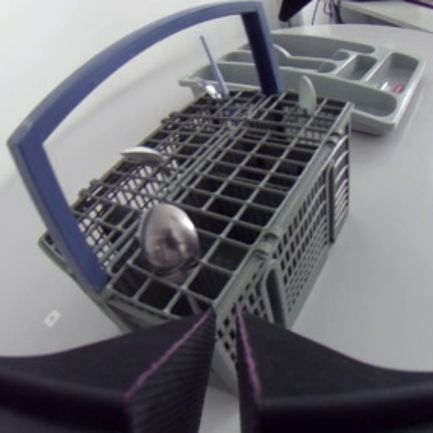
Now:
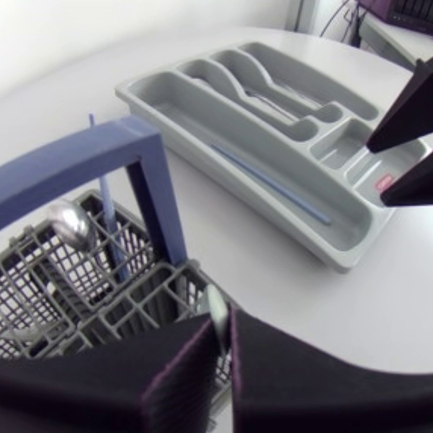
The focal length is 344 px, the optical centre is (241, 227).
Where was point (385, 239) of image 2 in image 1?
[412, 116]
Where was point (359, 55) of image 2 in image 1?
[347, 26]
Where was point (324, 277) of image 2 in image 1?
[379, 143]
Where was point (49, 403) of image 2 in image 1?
on the gripper
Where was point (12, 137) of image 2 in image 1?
[98, 141]
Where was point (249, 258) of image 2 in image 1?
hidden
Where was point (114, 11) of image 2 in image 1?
hidden
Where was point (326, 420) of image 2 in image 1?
on the gripper
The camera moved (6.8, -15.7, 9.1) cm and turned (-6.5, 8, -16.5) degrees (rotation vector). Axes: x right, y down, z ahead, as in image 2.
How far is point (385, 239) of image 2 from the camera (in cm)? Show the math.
In image 1: (412, 116)
Lens distortion: too large to triangulate
Depth by eye ≈ 36.4 cm
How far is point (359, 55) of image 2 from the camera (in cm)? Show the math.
In image 1: (347, 26)
Lens distortion: too large to triangulate
Depth by eye ≈ 71.6 cm
